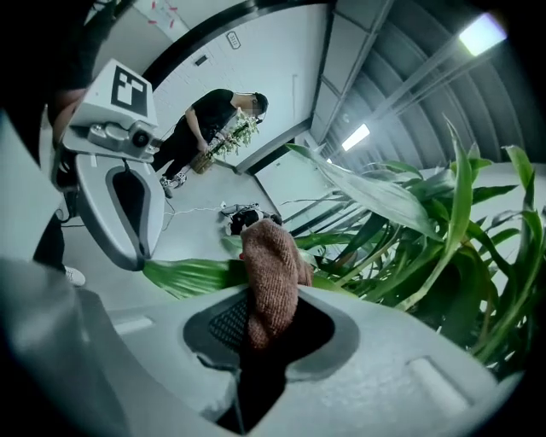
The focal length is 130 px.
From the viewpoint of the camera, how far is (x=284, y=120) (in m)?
3.130

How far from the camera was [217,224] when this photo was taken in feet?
7.147

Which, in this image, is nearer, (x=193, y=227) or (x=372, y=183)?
(x=372, y=183)

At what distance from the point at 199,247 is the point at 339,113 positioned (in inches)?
152.97

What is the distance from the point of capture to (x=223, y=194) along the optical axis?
285.6 centimetres

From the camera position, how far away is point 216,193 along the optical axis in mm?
2626

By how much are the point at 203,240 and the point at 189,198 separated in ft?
2.529

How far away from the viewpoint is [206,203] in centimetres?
222.6

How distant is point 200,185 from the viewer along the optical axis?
229.8 cm

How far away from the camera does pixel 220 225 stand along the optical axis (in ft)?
7.338

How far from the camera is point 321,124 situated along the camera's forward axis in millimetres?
2949

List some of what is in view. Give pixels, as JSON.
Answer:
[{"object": "broad leaf", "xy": [193, 274]}, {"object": "cloth", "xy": [270, 269]}]

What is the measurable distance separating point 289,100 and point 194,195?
2.956 m

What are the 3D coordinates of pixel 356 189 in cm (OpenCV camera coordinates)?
(7.2, -2.5, 10.1)

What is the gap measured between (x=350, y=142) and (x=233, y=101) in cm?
255.9

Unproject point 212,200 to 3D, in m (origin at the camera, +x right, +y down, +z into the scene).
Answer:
(-1.248, -0.355, 2.419)

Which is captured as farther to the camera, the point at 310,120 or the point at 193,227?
the point at 310,120

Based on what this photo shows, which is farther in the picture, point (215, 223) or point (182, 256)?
point (215, 223)
